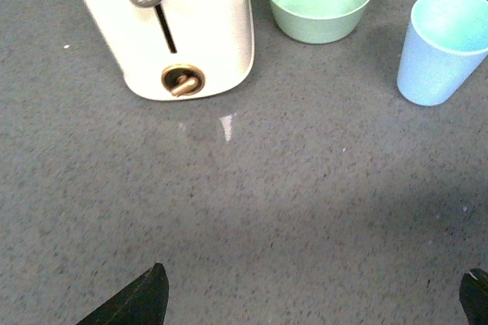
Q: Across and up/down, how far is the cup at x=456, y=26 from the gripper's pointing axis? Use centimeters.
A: It's 15.7 centimeters to the right and 4.1 centimeters up in the gripper's frame.
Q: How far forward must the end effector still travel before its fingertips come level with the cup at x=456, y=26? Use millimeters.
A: 298 millimeters forward.
